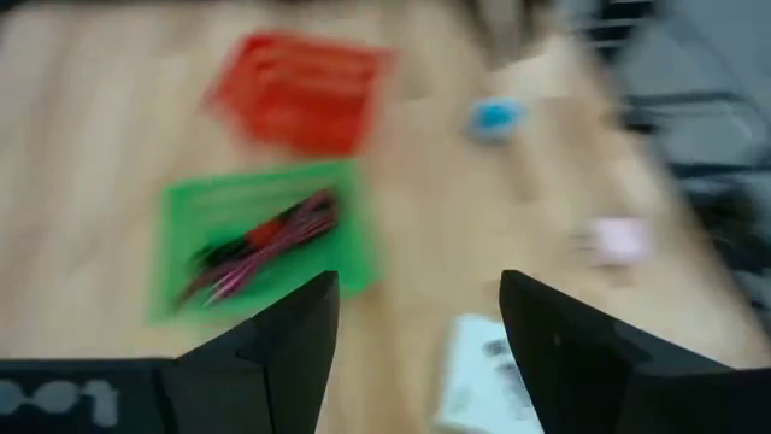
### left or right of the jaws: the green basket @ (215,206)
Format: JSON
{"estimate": "left"}

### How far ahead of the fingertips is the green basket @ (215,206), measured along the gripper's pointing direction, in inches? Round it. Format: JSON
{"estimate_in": 9}

